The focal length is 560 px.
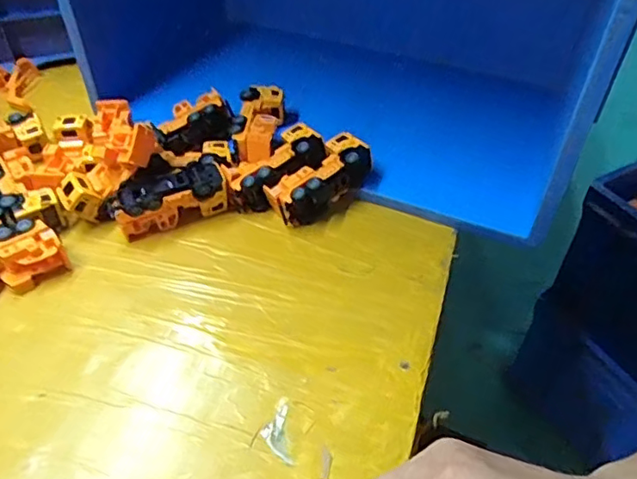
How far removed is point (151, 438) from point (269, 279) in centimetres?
16.2

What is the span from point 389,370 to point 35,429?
0.25m

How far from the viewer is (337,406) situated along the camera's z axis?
15.66 inches

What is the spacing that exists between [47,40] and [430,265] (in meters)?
0.56

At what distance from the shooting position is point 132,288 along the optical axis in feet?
1.56

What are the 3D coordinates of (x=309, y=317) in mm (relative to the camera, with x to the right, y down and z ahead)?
(-7, 63, 453)

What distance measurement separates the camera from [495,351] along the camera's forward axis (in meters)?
1.25

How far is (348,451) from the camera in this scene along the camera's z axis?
375mm

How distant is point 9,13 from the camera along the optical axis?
67.1cm

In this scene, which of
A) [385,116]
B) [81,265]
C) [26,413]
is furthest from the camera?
[385,116]

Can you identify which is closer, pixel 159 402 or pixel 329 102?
pixel 159 402

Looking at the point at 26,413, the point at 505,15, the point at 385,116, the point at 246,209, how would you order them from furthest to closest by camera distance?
the point at 385,116 → the point at 505,15 → the point at 246,209 → the point at 26,413

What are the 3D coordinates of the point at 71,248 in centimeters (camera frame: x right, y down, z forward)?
(-22.4, 0.8, 50.6)

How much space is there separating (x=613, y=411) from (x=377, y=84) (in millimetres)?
676

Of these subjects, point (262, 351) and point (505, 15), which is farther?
point (505, 15)

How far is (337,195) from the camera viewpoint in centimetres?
54.8

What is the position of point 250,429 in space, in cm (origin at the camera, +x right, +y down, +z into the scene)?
(-4.7, 13.2, 38.7)

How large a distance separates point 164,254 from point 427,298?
235mm

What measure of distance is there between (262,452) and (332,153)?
281mm

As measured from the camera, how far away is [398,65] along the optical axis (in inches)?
30.88

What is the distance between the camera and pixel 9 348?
43.1cm

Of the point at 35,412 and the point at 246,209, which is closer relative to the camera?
the point at 35,412

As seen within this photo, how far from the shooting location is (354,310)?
46.1 centimetres
